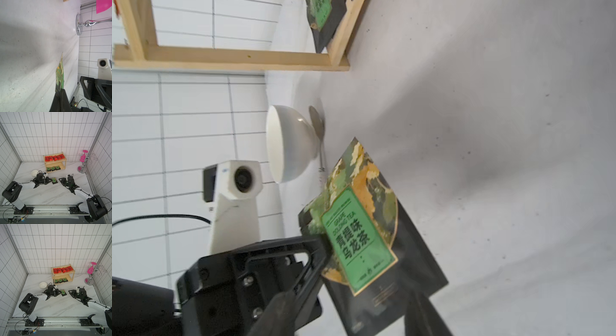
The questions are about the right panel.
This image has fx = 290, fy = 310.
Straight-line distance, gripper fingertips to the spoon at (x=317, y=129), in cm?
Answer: 36.8
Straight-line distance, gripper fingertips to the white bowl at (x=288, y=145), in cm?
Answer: 33.6
